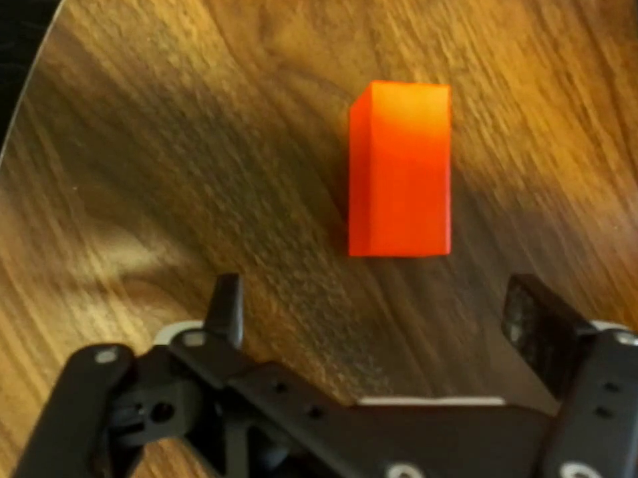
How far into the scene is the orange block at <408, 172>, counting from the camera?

6.7 inches

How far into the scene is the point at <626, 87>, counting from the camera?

9.1 inches

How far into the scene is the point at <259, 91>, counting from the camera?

7.6 inches

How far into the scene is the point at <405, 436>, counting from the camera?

3.4 inches

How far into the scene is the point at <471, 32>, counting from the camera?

8.5 inches

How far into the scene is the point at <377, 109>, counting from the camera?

6.7 inches

